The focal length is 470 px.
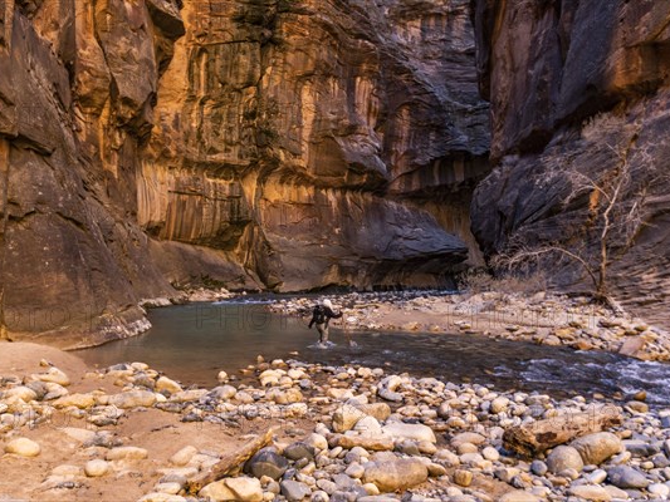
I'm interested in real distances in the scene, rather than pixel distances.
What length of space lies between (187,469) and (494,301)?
14.7 m

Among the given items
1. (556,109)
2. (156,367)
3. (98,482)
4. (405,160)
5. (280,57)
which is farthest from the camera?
(405,160)

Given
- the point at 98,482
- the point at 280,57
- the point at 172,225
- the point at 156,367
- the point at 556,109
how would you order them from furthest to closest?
the point at 280,57 > the point at 172,225 > the point at 556,109 > the point at 156,367 > the point at 98,482

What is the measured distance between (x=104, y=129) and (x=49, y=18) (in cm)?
759

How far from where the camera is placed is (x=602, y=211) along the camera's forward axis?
1664 centimetres

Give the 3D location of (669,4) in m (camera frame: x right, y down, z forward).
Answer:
(11.18, -8.27, 16.08)

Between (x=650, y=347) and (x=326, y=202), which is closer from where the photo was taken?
(x=650, y=347)

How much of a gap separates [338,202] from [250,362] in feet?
107

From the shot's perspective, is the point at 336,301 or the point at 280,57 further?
the point at 280,57

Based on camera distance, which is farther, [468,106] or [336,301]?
[468,106]

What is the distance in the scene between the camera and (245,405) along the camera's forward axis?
6089 millimetres

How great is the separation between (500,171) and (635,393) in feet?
72.8

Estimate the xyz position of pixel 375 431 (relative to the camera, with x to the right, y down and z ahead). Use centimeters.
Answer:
(42, 191, 497)

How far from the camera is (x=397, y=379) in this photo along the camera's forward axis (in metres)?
7.61

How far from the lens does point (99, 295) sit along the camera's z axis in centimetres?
1121

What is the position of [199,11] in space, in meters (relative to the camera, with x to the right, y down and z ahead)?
(-9.28, -16.34, 31.69)

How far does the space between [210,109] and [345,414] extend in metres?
31.8

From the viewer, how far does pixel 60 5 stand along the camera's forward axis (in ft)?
53.2

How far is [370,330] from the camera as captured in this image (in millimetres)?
14341

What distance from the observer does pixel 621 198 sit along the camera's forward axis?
1595 centimetres

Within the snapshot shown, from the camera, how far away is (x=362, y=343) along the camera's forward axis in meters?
12.0

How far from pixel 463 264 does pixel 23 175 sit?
1750 inches

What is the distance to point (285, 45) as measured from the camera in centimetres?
3586
